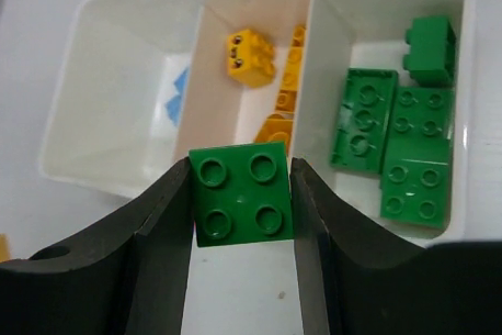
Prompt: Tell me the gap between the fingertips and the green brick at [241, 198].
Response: Something like 0.6 inches.

